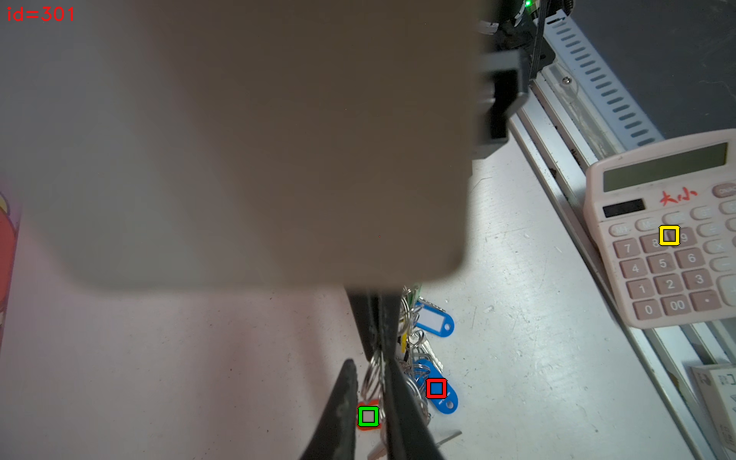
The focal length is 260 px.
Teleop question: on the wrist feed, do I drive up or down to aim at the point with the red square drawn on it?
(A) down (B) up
(A) down
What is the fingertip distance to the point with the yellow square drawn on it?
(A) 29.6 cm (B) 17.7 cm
(A) 29.6 cm
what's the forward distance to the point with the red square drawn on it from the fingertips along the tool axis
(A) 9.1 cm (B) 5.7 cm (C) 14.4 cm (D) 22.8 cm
(A) 9.1 cm
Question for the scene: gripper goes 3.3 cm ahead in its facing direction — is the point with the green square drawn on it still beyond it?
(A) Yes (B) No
(A) Yes
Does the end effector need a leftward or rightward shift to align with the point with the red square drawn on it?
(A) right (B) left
(A) right
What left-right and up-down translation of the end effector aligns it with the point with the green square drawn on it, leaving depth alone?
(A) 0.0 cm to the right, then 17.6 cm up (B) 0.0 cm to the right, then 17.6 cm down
(B) 0.0 cm to the right, then 17.6 cm down
